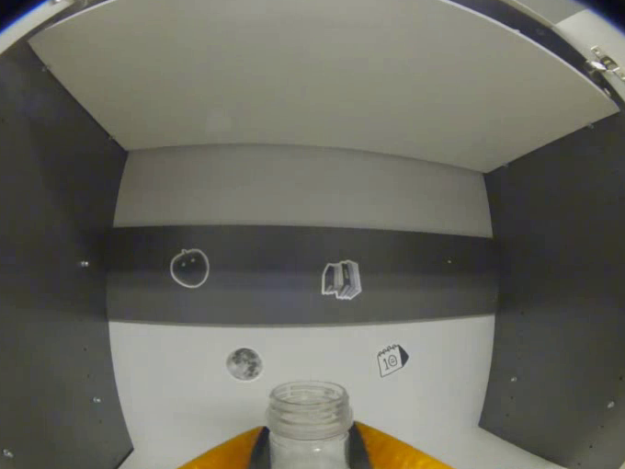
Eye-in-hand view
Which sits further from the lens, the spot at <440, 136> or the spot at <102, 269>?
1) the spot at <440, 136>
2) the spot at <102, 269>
1
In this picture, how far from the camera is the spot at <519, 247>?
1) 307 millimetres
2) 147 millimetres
1
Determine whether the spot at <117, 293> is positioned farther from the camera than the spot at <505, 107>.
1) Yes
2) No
1
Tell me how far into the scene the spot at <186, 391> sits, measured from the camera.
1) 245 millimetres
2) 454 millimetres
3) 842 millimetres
1
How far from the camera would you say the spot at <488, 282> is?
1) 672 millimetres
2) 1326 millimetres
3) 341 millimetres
3
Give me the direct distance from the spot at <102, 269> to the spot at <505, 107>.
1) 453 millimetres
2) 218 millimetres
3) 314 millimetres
1
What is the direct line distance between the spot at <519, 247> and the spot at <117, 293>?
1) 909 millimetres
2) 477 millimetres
2
